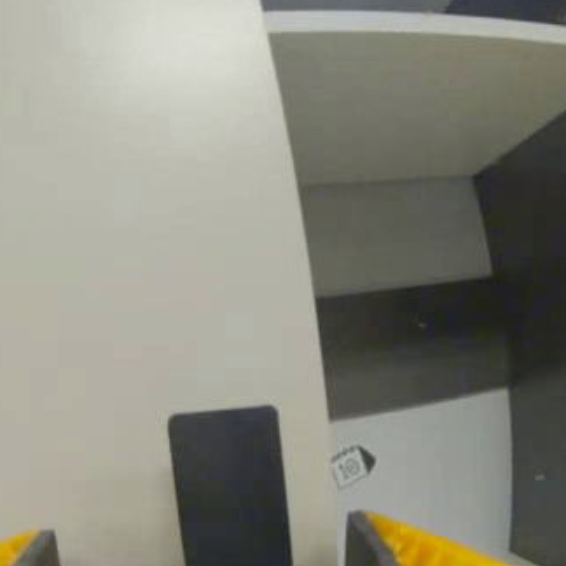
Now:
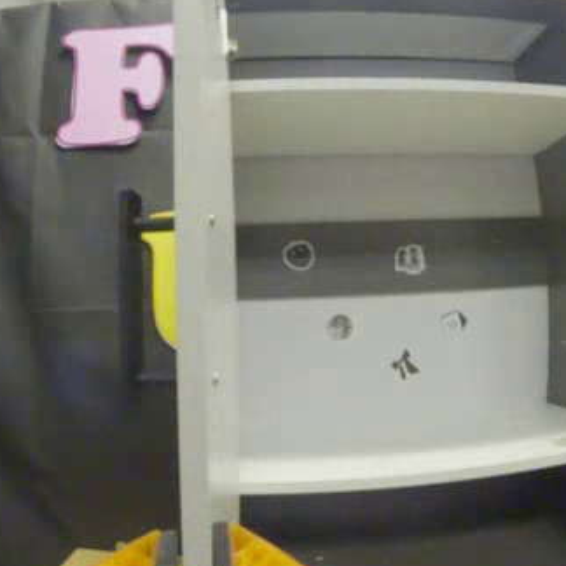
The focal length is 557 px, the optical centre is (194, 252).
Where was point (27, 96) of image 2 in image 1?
out of view
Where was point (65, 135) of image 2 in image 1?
out of view
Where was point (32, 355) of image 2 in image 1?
out of view
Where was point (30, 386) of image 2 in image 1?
out of view
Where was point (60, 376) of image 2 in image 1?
out of view
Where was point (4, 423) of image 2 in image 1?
out of view
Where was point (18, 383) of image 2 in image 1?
out of view
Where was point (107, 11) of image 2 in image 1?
out of view
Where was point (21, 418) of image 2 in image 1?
out of view
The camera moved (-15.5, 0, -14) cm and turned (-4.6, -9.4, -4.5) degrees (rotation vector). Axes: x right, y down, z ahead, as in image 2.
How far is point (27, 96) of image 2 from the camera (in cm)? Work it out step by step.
Same point in image 1: out of view, so can't triangulate
Depth by eye: about 89.4 cm
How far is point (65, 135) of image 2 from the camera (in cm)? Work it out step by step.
Same point in image 1: out of view, so can't triangulate
Depth by eye: about 89.4 cm
